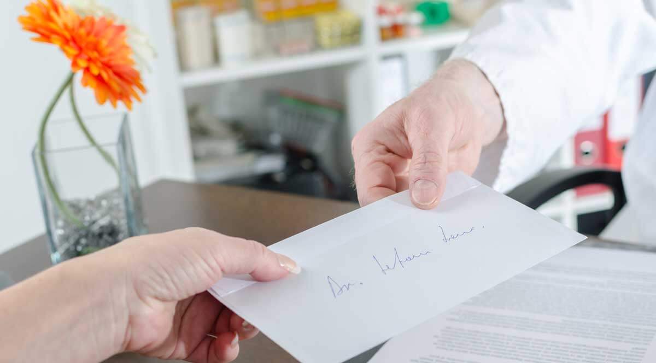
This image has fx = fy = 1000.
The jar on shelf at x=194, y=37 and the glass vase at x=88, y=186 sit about 0.9 m from each other.
